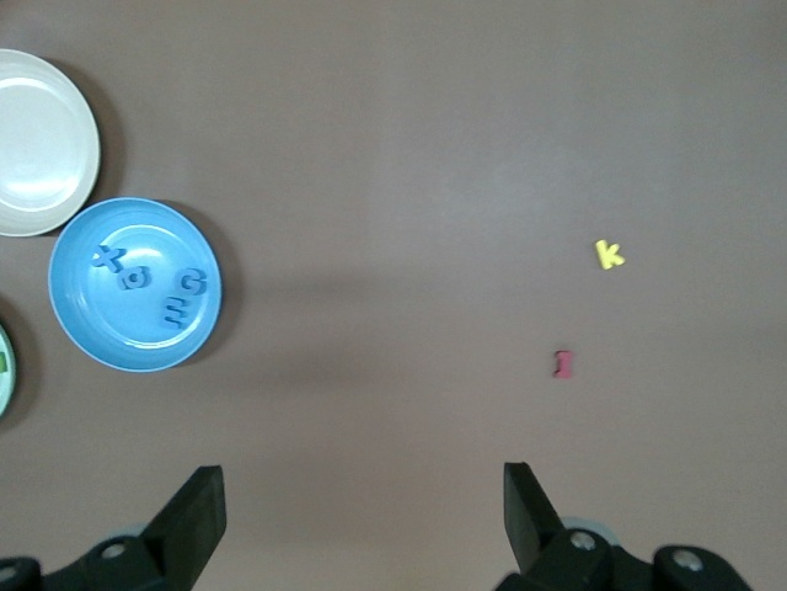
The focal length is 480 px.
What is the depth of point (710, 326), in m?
0.542
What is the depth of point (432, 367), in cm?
56.0
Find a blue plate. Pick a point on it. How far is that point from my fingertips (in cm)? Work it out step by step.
Where the fingertips would meet: at (364, 471), depth ≈ 16.4 cm
Blue plate: at (135, 280), depth ≈ 55.2 cm
Forward = object depth − fingertip depth = 55.2 − 16.4 = 38.8 cm
Right of the fingertips ≈ -29.3 cm
Down from the fingertips ≈ -8.1 cm
Total distance = √(forward² + right² + down²) = √(38.8² + (-29.3)² + (-8.1)²) = 49.3 cm
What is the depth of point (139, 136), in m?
0.539
